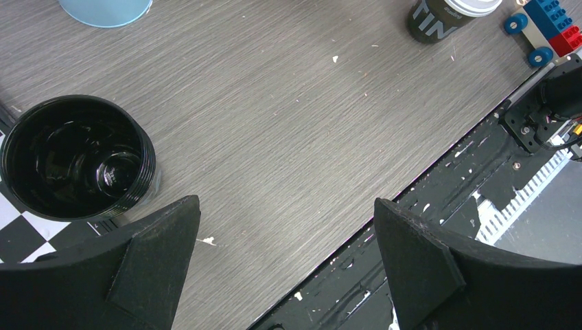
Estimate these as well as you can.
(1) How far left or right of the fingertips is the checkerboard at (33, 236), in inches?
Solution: left: 9.4
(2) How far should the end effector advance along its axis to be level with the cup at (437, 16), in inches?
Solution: 11.6
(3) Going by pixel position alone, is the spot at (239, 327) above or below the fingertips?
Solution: below
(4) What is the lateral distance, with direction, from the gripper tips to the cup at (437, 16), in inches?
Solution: right: 7.3
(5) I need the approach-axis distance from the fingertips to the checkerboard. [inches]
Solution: 1.7
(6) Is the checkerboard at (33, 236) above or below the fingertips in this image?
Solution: below
